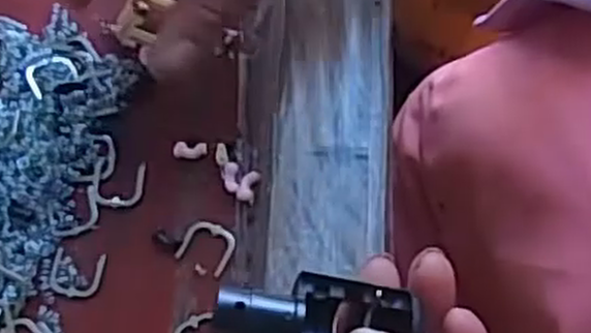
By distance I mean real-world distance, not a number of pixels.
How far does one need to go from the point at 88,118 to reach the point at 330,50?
0.095 meters

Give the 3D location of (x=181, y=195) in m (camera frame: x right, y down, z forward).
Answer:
(-0.042, 0.011, 0.306)

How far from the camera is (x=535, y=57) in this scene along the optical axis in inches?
13.87

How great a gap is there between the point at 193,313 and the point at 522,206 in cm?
13.5

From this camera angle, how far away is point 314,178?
287 millimetres

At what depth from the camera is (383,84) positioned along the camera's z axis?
29.9 cm

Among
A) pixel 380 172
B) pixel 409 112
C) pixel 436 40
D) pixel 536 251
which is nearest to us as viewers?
pixel 380 172

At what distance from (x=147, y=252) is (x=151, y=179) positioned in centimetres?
2.8

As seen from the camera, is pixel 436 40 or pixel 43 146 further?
pixel 436 40

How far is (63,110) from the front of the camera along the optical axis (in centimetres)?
31.5

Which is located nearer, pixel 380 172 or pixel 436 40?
pixel 380 172

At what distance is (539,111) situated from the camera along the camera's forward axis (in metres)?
0.327

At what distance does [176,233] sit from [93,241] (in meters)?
0.030

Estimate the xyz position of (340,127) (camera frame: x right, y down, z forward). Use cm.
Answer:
(1.6, -1.4, 29.2)

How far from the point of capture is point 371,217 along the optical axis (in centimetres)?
28.1

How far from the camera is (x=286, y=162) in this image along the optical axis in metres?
0.290

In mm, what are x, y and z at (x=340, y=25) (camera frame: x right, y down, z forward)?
(17, -53, 305)

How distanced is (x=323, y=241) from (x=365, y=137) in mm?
40

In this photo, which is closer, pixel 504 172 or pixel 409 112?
pixel 504 172

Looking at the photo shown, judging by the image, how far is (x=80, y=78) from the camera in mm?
323

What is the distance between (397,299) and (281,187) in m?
0.085

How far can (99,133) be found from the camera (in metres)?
0.316

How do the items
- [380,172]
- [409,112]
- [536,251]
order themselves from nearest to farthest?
1. [380,172]
2. [536,251]
3. [409,112]
